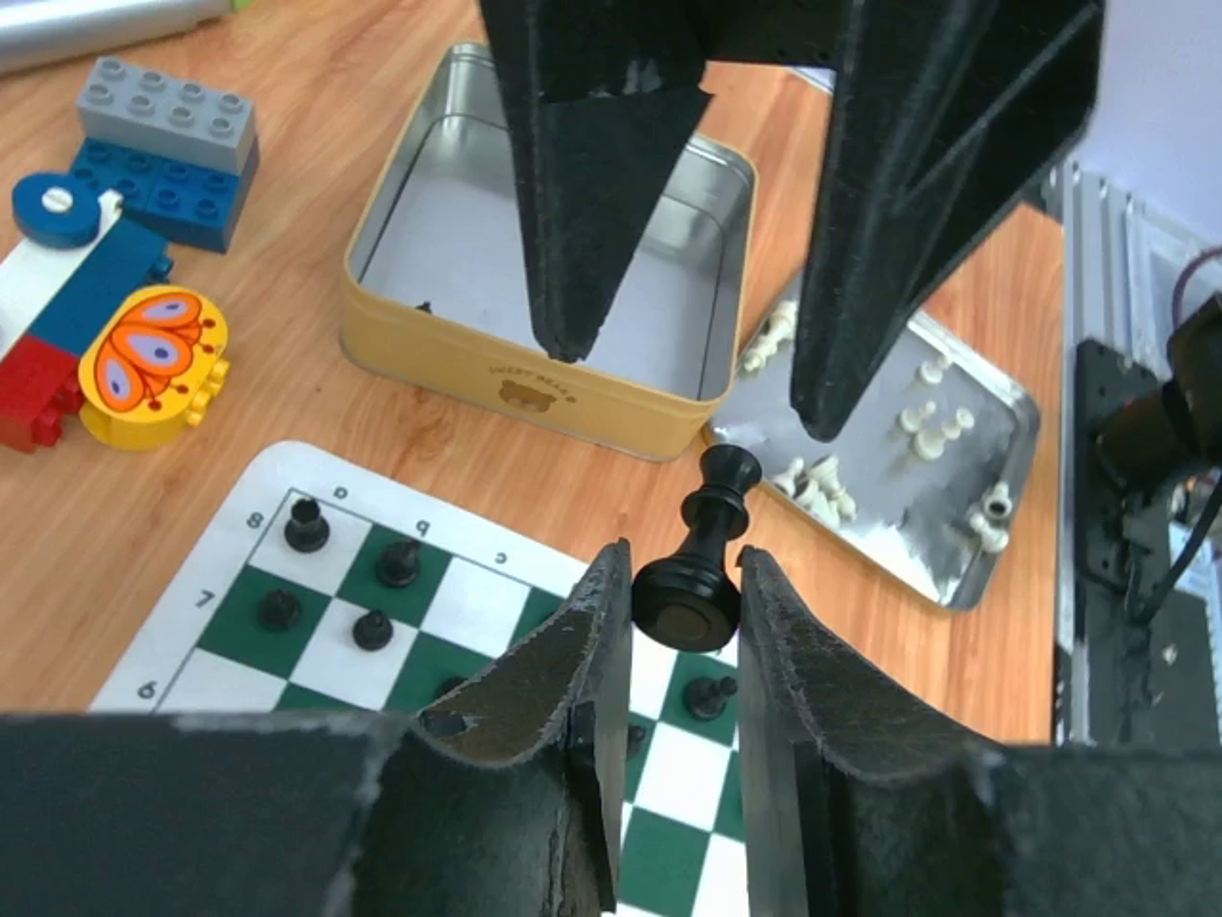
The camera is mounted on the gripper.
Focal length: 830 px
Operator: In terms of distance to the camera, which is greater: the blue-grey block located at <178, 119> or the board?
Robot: blue-grey block
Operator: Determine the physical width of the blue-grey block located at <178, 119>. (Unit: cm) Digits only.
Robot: 3.5
